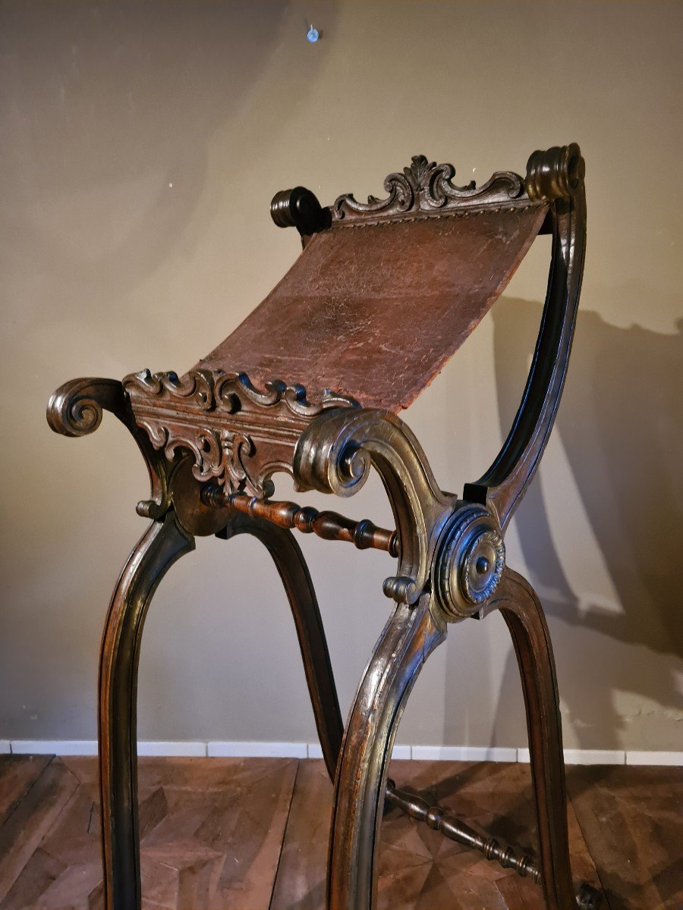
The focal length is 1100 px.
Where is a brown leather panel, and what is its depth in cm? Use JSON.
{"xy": [379, 305], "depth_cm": 137.5}
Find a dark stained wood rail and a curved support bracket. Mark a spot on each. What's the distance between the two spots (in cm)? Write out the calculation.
Dark stained wood rail: at (306, 519), depth ~ 127.3 cm
Curved support bracket: at (554, 331), depth ~ 137.5 cm
Difference in the image plane ~ 38.2 cm
Depth difference = 137.5 - 127.3 = 10.2 cm
Straight-line distance = sqrt(difference in the image plane**2 + depth difference**2) = sqrt(38.2**2 + 10.2**2) = 39.5 cm
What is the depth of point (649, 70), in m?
1.82
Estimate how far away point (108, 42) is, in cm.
189.7
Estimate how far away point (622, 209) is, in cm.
186.5
